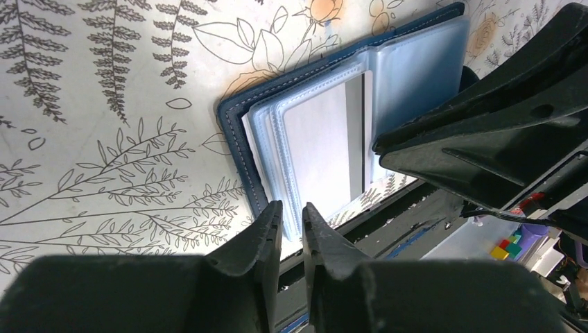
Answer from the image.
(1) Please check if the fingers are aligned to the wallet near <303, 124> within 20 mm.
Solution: no
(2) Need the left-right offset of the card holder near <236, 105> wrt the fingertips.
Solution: left: 2.3 cm
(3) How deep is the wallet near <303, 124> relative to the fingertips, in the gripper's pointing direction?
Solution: approx. 2.4 cm
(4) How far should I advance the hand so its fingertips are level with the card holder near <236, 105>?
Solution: approx. 1.9 cm
